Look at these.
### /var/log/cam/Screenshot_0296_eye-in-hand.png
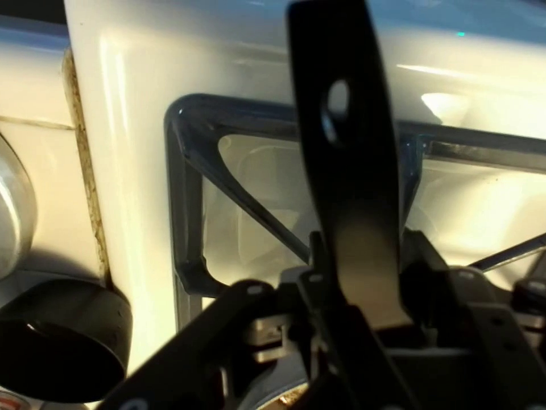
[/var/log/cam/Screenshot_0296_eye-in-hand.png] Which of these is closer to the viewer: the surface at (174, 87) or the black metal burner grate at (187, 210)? The surface at (174, 87)
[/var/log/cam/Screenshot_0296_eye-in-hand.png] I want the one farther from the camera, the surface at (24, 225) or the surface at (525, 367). The surface at (24, 225)
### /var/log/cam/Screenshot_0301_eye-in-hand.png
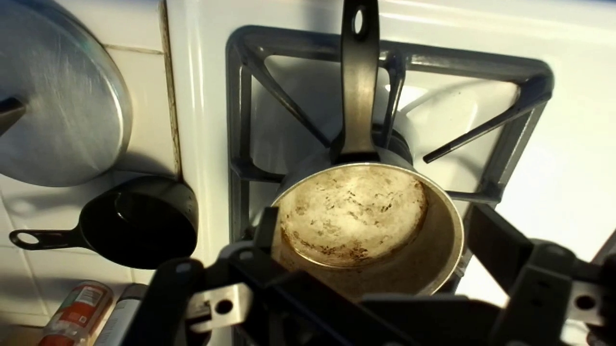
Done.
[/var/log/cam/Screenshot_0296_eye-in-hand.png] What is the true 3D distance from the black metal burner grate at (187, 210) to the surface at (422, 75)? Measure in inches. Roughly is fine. Approximately 6 inches
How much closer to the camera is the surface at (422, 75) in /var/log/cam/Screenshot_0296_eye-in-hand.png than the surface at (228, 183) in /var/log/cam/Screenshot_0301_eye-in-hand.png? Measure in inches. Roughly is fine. 6 inches
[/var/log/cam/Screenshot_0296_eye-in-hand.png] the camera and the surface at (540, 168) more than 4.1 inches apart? Yes
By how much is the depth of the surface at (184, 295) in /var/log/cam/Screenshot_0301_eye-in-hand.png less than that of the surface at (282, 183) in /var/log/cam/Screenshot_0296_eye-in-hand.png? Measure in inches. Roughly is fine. 7 inches
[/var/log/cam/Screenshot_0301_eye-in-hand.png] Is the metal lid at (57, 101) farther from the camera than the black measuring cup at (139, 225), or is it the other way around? The black measuring cup
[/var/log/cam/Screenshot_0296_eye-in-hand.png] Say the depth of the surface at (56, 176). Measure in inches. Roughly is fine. Approximately 10 inches
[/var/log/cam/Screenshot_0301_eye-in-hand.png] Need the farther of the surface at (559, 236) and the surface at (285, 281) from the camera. The surface at (559, 236)
